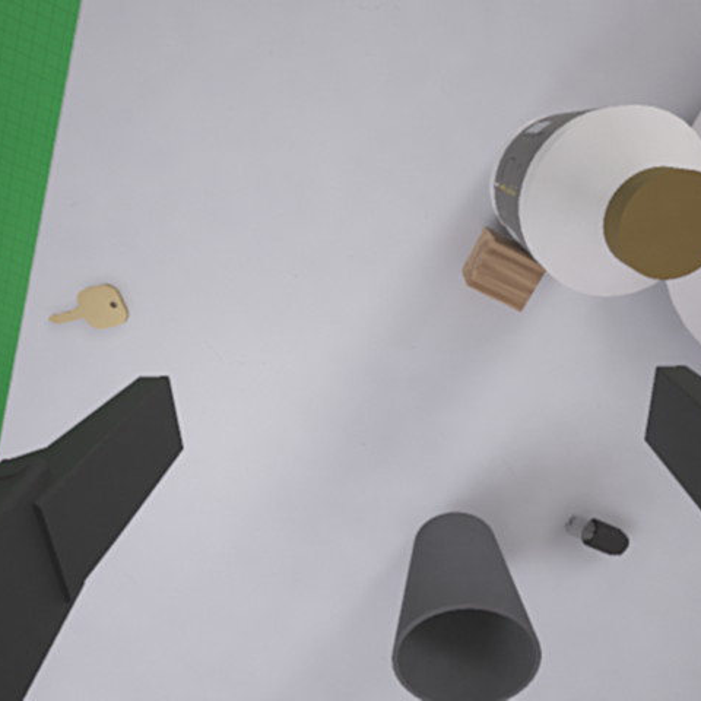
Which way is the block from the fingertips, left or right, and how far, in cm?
4.4 cm right
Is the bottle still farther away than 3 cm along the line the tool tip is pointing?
Yes
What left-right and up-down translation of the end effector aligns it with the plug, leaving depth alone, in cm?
11.9 cm right, 18.1 cm down
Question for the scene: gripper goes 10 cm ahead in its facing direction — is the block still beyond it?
Yes
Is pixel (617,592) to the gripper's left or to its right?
Right
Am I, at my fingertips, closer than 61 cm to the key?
Yes
